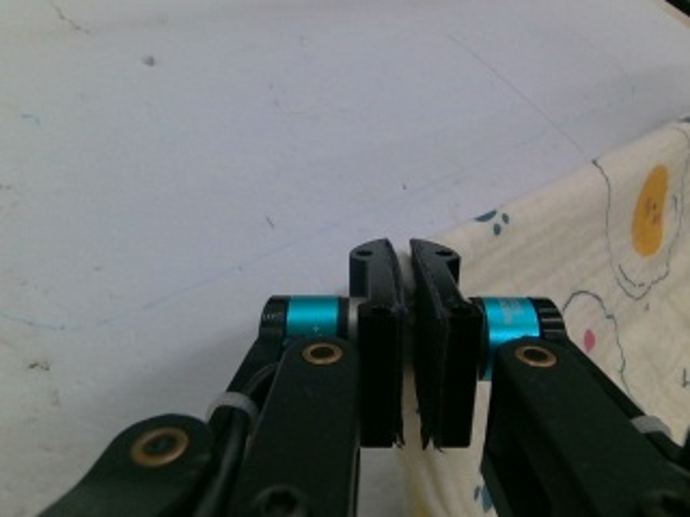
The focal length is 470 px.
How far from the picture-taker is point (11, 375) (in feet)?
0.408

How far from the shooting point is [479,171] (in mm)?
230

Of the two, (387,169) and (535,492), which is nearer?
(535,492)

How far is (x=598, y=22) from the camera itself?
0.399 metres

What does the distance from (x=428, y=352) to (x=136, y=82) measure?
0.180 m

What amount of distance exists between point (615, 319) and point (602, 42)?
0.291 meters

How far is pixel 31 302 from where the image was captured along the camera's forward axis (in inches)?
5.37

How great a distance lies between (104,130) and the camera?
0.181 m

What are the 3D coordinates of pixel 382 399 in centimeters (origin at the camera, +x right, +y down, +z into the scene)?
(0.7, 2.5, 8.1)

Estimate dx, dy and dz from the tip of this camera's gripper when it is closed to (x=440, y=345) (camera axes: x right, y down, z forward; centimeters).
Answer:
(0.5, 0.7, -3.3)

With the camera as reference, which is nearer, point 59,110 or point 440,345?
point 440,345

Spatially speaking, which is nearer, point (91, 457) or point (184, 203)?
point (91, 457)

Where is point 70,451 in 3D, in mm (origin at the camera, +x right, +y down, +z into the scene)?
(-69, 49, 118)

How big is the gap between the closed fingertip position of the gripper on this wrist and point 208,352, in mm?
64

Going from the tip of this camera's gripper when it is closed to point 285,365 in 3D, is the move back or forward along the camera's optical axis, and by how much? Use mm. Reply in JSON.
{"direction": "back", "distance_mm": 44}

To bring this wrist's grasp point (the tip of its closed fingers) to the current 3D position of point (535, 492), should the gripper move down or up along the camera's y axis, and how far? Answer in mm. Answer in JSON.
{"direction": "down", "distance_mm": 25}

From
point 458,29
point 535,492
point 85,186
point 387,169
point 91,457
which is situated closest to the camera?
point 535,492

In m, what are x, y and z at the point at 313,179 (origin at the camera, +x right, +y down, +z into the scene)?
(-0.013, -0.033, 0.195)

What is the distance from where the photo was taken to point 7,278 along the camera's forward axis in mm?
139

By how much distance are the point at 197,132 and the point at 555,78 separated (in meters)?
0.246

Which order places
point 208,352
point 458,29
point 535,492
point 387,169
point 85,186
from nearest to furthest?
point 535,492
point 208,352
point 85,186
point 387,169
point 458,29

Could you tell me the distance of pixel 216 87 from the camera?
0.213 m

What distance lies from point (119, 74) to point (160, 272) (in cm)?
10.4

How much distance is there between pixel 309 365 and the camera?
6.9 centimetres

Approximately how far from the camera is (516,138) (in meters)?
0.256

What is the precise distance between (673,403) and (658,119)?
230 millimetres

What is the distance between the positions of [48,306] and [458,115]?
0.210 metres
